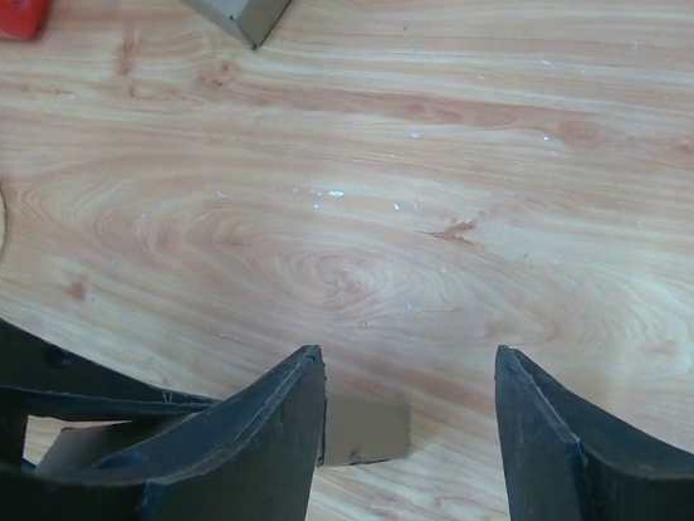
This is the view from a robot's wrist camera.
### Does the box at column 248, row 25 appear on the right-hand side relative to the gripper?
no

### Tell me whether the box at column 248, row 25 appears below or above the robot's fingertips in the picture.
above

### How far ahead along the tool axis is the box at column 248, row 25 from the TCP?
~0.248 meters

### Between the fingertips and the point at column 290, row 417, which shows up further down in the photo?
the point at column 290, row 417

